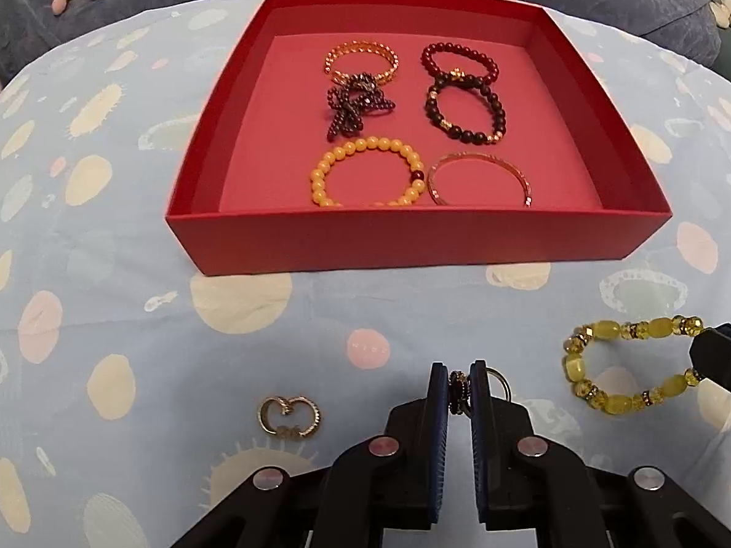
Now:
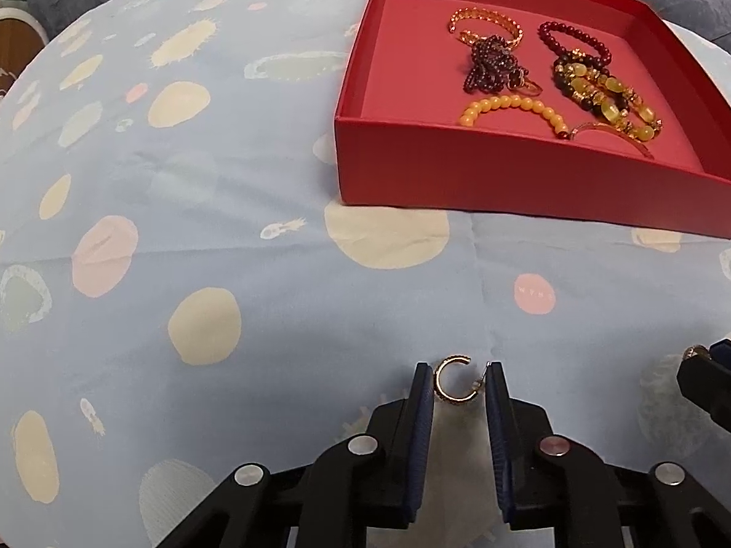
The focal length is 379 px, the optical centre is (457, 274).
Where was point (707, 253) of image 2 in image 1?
[584, 282]
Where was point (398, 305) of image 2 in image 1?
[246, 367]
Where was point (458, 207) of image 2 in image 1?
[303, 269]
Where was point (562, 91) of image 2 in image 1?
[431, 121]
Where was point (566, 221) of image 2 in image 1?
[408, 269]
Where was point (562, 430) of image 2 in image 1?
hidden
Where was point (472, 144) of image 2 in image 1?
[278, 223]
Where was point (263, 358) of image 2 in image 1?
[152, 413]
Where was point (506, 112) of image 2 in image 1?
[363, 156]
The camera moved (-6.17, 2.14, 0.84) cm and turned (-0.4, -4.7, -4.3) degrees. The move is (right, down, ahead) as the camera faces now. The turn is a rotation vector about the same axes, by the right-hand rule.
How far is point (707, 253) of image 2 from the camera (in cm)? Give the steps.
In image 1: (584, 282)
Lens distortion: too large to triangulate
Estimated depth ≈ 19.3 cm
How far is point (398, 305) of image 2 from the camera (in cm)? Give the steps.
In image 1: (246, 367)
Lens distortion: too large to triangulate
Estimated depth ≈ 14.6 cm
